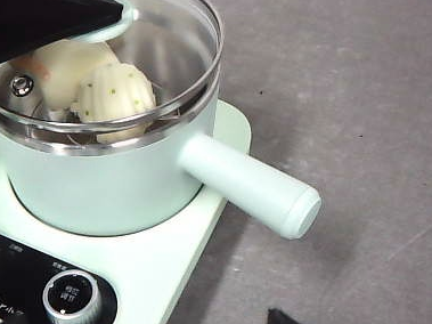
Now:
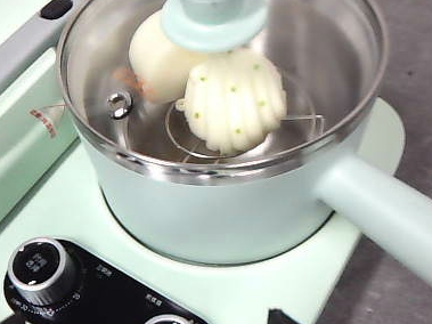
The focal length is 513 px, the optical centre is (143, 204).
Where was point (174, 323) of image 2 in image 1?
[75, 275]
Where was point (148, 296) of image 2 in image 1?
[55, 263]
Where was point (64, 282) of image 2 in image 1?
out of view
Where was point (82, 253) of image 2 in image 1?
out of view
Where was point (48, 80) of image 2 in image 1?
out of view
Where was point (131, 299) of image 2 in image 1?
[40, 267]
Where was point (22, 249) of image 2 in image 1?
out of view
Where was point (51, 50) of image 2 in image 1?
out of view
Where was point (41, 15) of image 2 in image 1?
out of view
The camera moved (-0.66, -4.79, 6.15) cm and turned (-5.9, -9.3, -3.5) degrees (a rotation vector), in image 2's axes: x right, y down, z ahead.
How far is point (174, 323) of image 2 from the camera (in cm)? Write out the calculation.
Same point in image 1: (75, 275)
Lens distortion: small
Corrected for the turn = (75, 275) rotated by (5.9, 9.3, 3.5) degrees = (156, 220)
Parallax in y = 220 − 323 = -103 px
Pixels from centre = 220 − 204 = 16 px
Depth = (focal length × move down − pixels from centre × move ahead) ÷ parallax = (513 × (-4.79) − 16 × 6.15) ÷ (-103) = (-2457.27 − 98.4) ÷ (-103) = -2555.67 ÷ (-103) = 24.8 cm
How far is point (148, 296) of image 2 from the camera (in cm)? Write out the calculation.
Same point in image 1: (55, 263)
Lens distortion: small
Corrected for the turn = (55, 263) rotated by (5.9, 9.3, 3.5) degrees = (138, 207)
Parallax in y = 207 − 296 = -89 px
Pixels from centre = 207 − 204 = 3 px
Depth = (focal length × move down − pixels from centre × move ahead) ÷ parallax = (513 × (-4.79) − 3 × 6.15) ÷ (-89) = (-2457.27 − 18.45) ÷ (-89) = -2475.72 ÷ (-89) = 27.8 cm
